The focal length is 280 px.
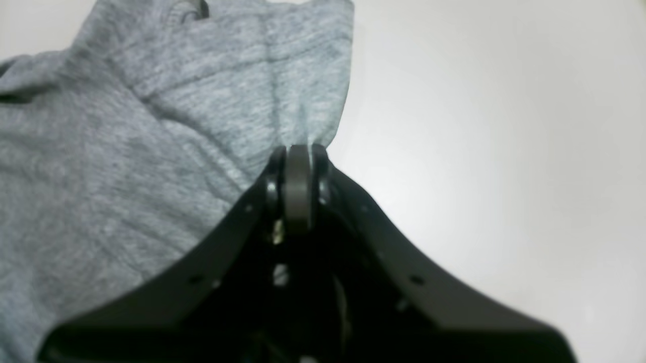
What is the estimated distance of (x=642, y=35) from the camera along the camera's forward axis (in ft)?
0.370

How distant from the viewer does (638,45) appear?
113mm

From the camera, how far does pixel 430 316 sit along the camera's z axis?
0.048 metres

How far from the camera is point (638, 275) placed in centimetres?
10.4

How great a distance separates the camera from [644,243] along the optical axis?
105mm
